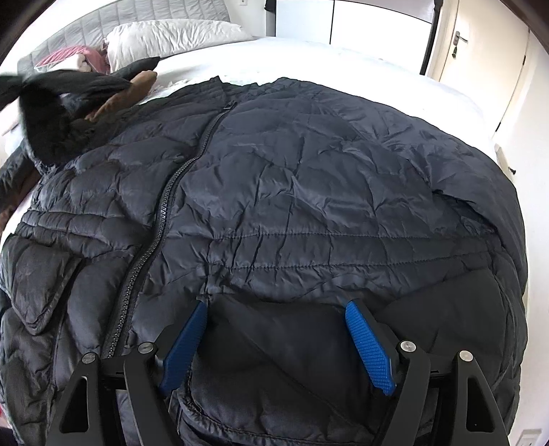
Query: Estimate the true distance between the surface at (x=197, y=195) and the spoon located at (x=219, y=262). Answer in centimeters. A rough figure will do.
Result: There isn't a spoon in this view.
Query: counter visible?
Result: Nope
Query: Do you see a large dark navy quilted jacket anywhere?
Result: Yep
